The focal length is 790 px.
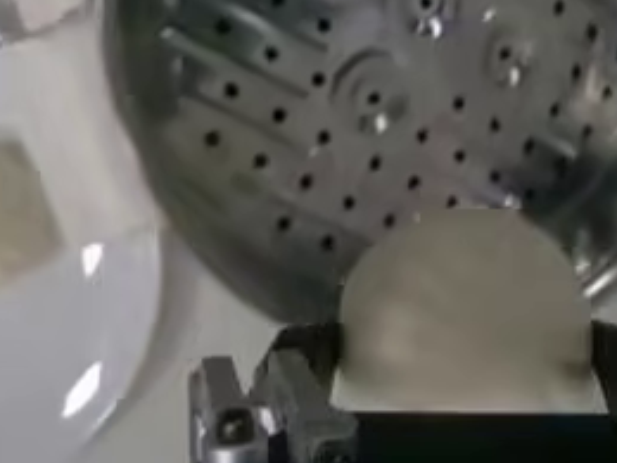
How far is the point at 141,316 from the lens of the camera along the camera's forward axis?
0.51 metres

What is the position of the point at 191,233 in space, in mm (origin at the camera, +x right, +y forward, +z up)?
(-41, 296, 0)

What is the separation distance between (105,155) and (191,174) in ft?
0.21

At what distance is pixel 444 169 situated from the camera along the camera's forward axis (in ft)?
1.28

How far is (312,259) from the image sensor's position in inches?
15.34

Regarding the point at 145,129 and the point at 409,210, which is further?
the point at 409,210

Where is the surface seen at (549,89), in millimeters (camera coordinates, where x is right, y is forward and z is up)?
(124, 388, 73)

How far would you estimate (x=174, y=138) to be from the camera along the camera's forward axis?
351 millimetres

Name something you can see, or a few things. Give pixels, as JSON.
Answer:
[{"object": "baozi", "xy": [466, 316]}]

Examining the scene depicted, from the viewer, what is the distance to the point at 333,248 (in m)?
0.39

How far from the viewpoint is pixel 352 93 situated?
1.201ft

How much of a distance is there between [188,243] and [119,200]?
33mm

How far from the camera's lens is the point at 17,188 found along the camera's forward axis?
0.47 meters

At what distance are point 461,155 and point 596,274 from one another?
0.09m

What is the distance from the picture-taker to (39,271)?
0.49 meters

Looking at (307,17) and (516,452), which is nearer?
(516,452)

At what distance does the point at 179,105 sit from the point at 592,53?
0.683ft

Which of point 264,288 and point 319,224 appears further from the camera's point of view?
point 319,224
